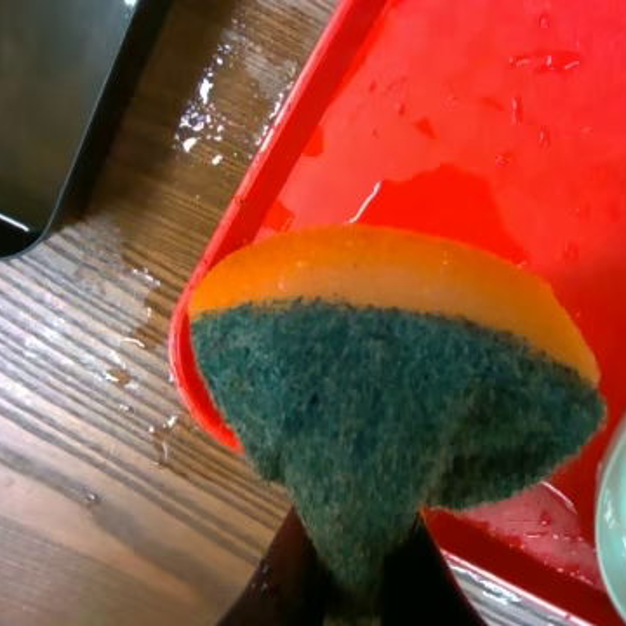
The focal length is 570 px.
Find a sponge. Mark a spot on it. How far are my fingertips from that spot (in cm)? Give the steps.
Where the fingertips would meet: at (352, 514), depth ≈ 9.5 cm
Sponge: at (397, 364), depth ≈ 7.1 cm
Ahead = object depth − fingertip depth = 7.1 − 9.5 = -2.4 cm
Right of the fingertips ≈ 0.6 cm
Down from the fingertips ≈ -2.8 cm
Distance = √(ahead² + right² + down²) = √((-2.4)² + 0.6² + (-2.8)²) = 3.7 cm
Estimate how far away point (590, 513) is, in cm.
27.4
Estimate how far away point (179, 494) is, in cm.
26.8
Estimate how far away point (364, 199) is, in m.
0.236
